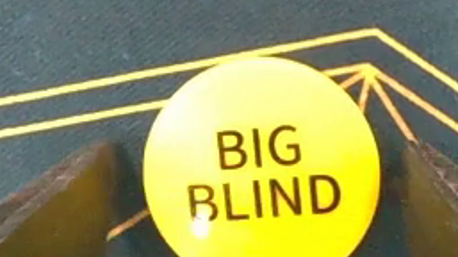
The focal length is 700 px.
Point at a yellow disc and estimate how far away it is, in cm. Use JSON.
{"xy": [262, 152], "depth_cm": 14.8}
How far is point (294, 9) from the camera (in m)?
0.15
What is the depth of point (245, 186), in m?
0.15
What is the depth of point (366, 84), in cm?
15.0
